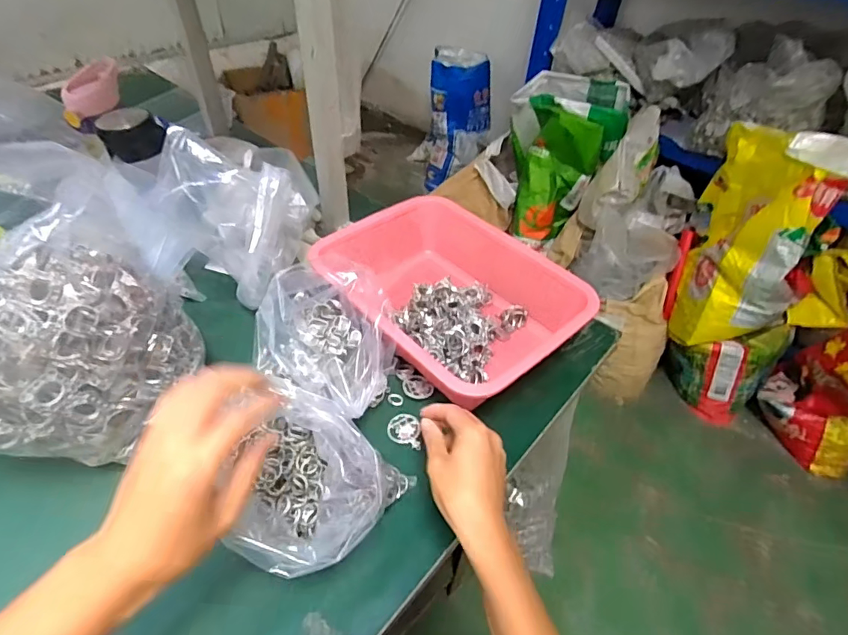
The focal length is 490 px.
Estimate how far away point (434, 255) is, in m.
0.558
